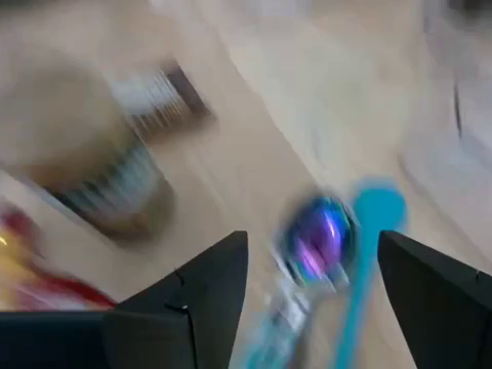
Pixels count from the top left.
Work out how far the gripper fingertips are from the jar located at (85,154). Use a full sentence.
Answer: The gap from the gripper tips to the jar located at (85,154) is around 11 centimetres.
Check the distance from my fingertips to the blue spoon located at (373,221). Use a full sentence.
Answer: Distance from the claw tips to the blue spoon located at (373,221) is estimated at 11 centimetres.
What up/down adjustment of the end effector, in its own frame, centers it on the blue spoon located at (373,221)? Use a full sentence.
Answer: The gripper's vertical error to the blue spoon located at (373,221), expressed in its own frame, is 4 centimetres down.
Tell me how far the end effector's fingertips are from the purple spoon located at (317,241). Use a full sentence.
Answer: The distance from the fingertips to the purple spoon located at (317,241) is 9 centimetres.
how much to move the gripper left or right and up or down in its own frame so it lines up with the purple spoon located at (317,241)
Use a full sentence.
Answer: Aligning the claw with the purple spoon located at (317,241) in the gripper frame takes 1 centimetre to the right and 4 centimetres down.
